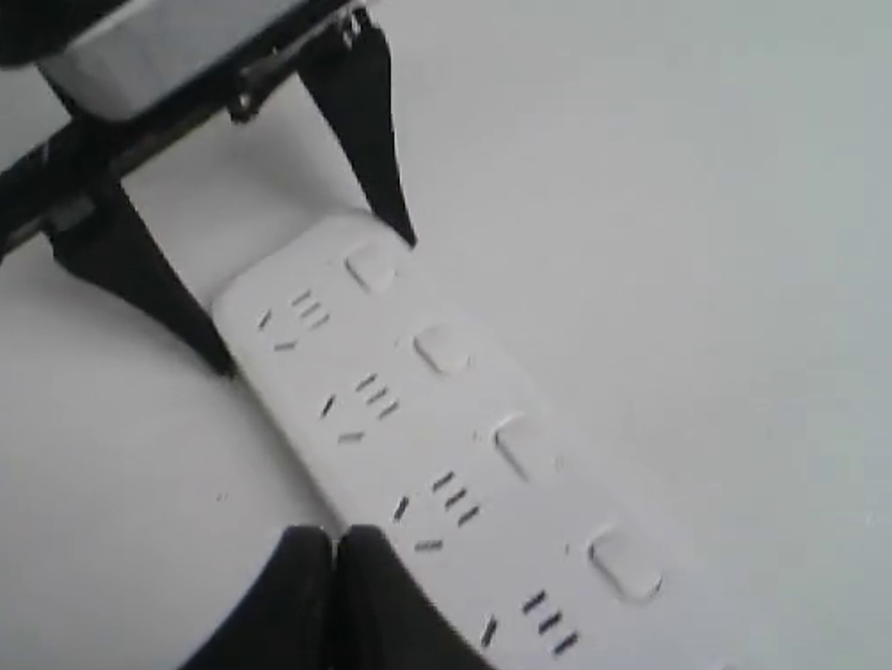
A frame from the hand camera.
How far is the switches at (523, 446) from my fingertips? Round it.
approx. 15 cm
